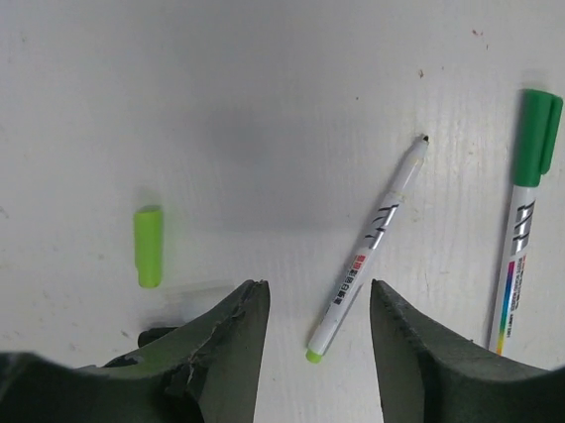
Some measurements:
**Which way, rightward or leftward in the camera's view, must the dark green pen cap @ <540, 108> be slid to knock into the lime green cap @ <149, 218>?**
leftward

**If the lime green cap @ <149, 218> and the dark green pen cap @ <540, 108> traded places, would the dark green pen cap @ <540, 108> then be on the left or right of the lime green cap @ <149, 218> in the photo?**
left

